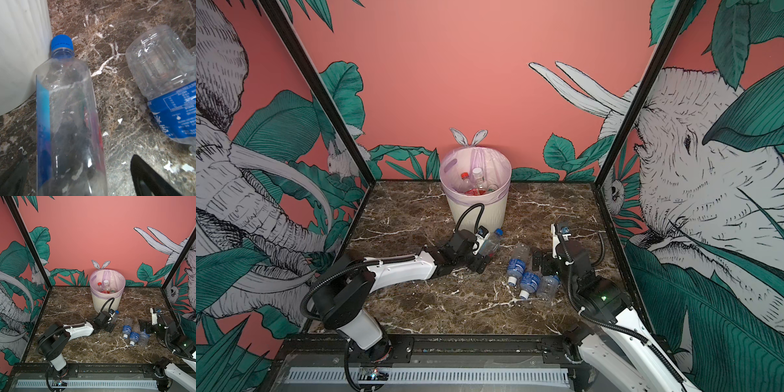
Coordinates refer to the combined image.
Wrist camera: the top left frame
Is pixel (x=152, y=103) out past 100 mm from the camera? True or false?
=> true
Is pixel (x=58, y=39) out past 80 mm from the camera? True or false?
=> true
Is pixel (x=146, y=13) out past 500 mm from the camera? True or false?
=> false
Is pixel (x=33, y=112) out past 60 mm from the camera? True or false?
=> true
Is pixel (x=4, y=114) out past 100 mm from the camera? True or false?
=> true
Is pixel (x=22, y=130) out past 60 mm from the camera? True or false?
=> true
